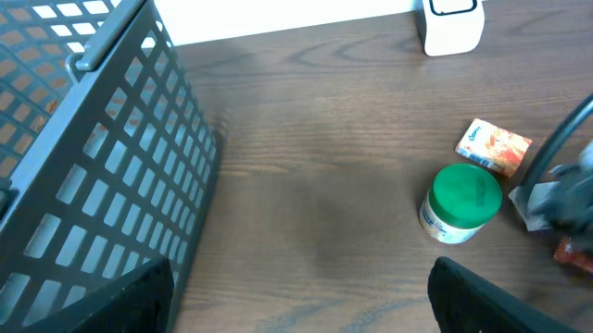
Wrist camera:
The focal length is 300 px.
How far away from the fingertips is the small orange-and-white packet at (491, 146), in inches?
15.4 inches
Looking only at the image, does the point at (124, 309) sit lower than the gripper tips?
Yes
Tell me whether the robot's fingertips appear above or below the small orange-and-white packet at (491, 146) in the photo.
Below
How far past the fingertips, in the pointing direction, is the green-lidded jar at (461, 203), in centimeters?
18.8 centimeters
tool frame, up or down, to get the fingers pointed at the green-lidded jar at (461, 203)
Down
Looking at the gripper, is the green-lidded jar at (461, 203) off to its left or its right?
Right
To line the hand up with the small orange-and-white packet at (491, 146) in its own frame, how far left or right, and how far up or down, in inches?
Right by 9.9 inches, down by 3.0 inches
